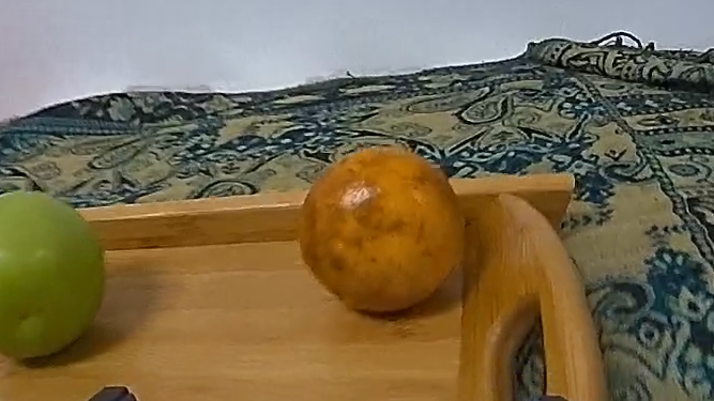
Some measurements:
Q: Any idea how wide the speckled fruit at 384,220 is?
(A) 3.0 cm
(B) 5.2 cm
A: (B) 5.2 cm
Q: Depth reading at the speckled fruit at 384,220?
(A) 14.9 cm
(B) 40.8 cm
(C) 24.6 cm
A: (C) 24.6 cm
